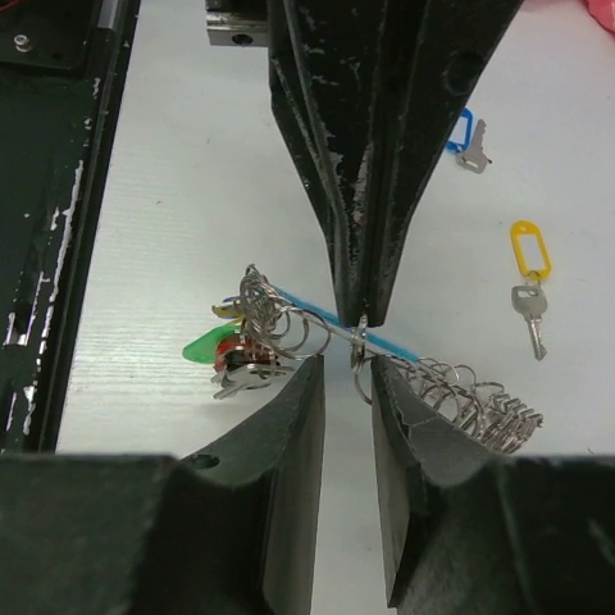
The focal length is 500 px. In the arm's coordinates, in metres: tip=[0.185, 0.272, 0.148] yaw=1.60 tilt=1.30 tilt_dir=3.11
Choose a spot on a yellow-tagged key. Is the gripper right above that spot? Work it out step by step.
Yellow-tagged key: pixel (527, 237)
Spot straight below the gripper: (294, 436)
Offset right in the image ~ 0.159 m
Offset up in the image ~ 0.145 m
Image right, in the arm's axes = (cos(yaw), sin(yaw)) = (cos(1.60), sin(1.60)) = (-0.029, 1.000)
Image up, in the arm's axes = (-sin(yaw), cos(yaw)) = (-1.000, -0.029)
Move = offset right * image right + offset up * image up = 0.159 * (-0.029, 1.000) + 0.145 * (-1.000, -0.029) = (-0.150, 0.155) m
Target = tip + move = (0.185, 0.272) + (-0.150, 0.155) = (0.035, 0.427) m
Distance to move = sqrt((-0.150)**2 + 0.155**2) = 0.216 m
Lined up (within 0.02 m)? 0.216 >= 0.02, so no
